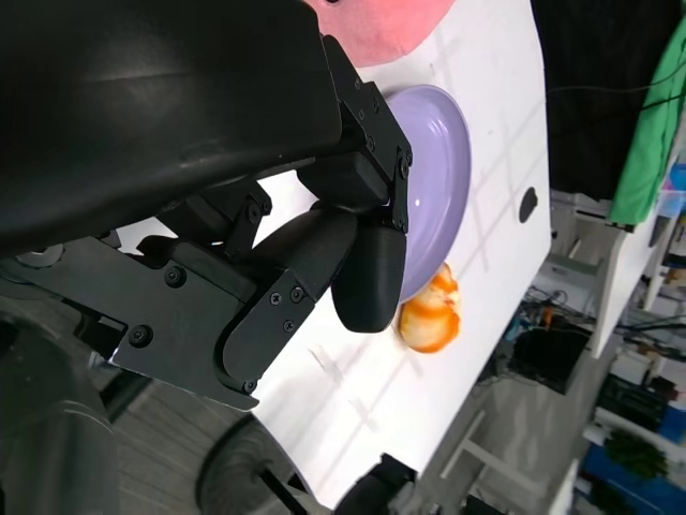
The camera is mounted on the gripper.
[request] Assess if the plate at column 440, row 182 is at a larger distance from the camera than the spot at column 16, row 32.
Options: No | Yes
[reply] Yes
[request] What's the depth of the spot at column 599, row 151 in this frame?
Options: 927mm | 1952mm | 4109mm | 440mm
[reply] 927mm
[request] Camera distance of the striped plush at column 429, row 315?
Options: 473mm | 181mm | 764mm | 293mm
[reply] 473mm
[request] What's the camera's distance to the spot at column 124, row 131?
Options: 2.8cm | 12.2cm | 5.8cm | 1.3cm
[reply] 5.8cm
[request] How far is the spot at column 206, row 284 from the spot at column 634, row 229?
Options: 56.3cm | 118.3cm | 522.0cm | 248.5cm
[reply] 118.3cm
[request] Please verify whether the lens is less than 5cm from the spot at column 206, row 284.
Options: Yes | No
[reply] No
